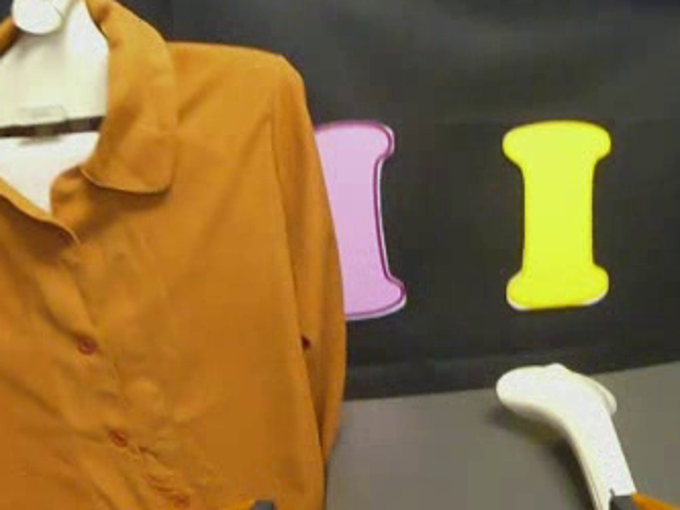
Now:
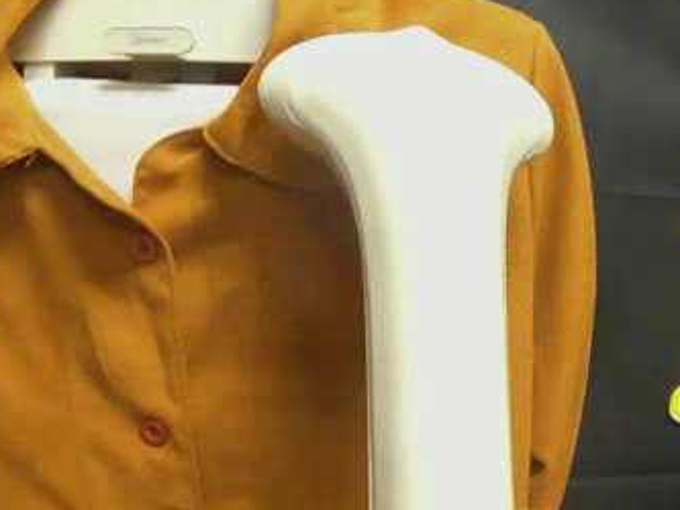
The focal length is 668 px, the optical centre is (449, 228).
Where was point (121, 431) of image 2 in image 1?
[67, 347]
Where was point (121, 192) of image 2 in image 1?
[44, 208]
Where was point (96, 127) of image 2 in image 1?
[22, 170]
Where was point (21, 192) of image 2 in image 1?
out of view
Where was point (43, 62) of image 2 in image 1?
out of view
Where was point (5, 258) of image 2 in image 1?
out of view
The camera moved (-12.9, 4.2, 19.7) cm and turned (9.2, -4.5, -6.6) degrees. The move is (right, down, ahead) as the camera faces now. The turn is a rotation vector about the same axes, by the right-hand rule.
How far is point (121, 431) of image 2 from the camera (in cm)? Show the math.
In image 1: (67, 347)
Lens distortion: too large to triangulate
Depth ≈ 28.0 cm
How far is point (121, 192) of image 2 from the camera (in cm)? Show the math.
In image 1: (44, 208)
Lens distortion: too large to triangulate
Depth ≈ 27.9 cm
